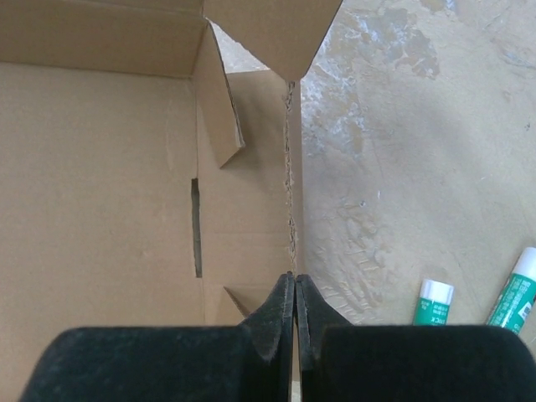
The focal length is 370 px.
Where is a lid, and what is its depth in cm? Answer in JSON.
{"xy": [435, 291], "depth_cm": 22.9}
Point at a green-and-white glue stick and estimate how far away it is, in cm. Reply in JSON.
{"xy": [534, 265], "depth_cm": 23.9}
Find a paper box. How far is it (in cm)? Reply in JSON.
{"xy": [120, 183], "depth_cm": 21.4}
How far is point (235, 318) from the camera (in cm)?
19.7
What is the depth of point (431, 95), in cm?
26.1
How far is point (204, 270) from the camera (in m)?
0.217
